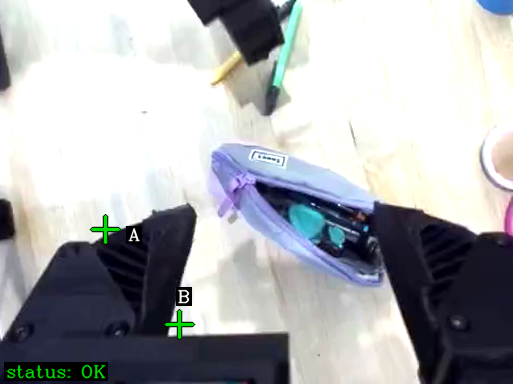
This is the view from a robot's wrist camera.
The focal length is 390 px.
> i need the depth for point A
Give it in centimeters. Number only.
46.8
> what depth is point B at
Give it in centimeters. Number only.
45.7
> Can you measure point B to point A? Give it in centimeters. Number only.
14.0
